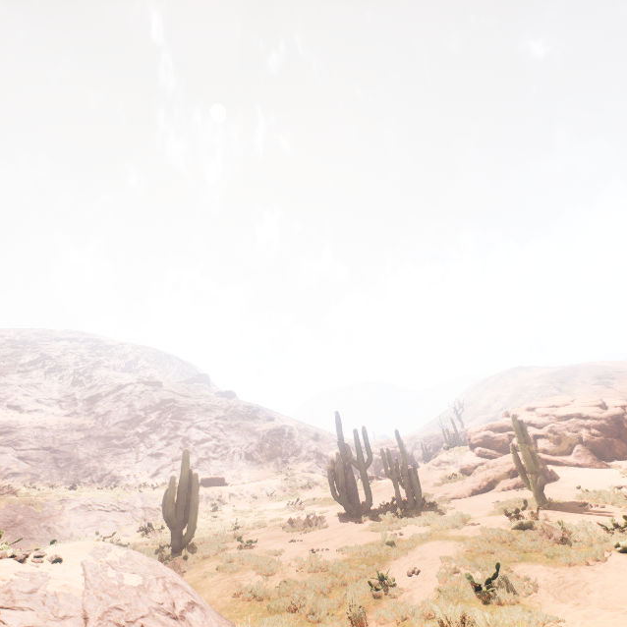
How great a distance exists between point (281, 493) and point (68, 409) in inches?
1799

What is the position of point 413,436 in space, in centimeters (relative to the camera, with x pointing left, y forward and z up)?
(-2147, 6772, -2687)

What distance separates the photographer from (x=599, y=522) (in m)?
9.75

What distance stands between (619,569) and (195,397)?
63244 millimetres

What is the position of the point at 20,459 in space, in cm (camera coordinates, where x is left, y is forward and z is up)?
(3246, 3470, -1628)

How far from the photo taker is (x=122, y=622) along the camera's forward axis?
11.8ft

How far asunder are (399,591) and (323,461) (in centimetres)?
4125

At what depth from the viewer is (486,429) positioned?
1006 inches

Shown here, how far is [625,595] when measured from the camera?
222 inches

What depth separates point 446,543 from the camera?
9591 millimetres

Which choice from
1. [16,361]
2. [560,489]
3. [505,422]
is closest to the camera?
[560,489]

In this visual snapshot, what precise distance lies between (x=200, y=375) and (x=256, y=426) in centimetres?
2526

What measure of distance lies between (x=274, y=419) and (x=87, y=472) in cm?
3083

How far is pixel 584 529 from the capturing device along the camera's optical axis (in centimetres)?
917

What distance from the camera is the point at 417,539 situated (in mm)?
10635

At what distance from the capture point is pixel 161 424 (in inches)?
1876

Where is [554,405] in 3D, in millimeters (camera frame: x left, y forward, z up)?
(-20017, 26089, -7734)

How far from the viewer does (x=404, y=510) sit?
15829 mm

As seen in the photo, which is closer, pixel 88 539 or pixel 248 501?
pixel 88 539

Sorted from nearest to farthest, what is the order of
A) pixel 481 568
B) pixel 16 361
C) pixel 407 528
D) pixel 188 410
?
pixel 481 568, pixel 407 528, pixel 188 410, pixel 16 361

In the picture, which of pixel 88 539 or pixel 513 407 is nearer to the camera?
pixel 88 539

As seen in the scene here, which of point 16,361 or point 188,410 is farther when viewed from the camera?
point 16,361

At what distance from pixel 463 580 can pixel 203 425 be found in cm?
4829
